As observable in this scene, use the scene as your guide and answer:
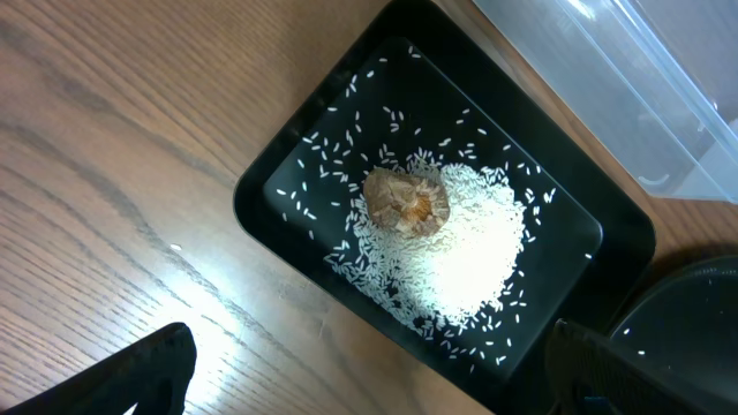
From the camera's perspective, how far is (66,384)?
6.3cm

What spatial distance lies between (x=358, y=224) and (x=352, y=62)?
0.113m

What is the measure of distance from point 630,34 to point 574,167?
0.328ft

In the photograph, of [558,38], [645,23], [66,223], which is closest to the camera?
[645,23]

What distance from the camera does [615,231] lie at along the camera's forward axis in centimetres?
31.0

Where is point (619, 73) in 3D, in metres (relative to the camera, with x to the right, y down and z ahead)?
(0.165, -0.090, 0.247)

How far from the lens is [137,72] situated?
0.240 metres

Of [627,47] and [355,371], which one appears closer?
[627,47]

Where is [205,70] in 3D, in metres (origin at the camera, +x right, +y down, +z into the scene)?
(-0.111, -0.092, 0.249)

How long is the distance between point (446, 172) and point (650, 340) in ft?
0.811

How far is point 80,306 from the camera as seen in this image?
0.237 metres

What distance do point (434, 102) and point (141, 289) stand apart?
0.242 m

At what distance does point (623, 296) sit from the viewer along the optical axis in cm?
28.7

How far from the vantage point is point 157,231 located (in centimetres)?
24.5

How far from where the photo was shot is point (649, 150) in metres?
0.289

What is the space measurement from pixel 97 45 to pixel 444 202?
0.249 m

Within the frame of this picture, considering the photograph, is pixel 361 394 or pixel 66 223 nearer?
pixel 66 223

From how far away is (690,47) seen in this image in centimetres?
33.9

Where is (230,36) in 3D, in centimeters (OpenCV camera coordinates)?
(-9.6, -11.6, 25.1)

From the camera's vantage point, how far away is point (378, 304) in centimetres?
27.8

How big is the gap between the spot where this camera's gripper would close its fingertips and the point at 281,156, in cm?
18.2

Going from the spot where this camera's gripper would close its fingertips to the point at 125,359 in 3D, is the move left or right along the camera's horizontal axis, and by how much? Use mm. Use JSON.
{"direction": "left", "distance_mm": 47}

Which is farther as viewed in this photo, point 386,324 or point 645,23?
point 386,324

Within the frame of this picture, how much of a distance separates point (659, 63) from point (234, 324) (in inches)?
12.44

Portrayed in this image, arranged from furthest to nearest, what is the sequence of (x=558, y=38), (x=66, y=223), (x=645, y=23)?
1. (x=558, y=38)
2. (x=66, y=223)
3. (x=645, y=23)

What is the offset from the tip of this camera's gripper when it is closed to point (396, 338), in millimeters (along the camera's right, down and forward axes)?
(19, 61, 176)

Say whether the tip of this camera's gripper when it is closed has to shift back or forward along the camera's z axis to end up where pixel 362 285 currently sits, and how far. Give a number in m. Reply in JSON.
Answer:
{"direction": "forward", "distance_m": 0.179}
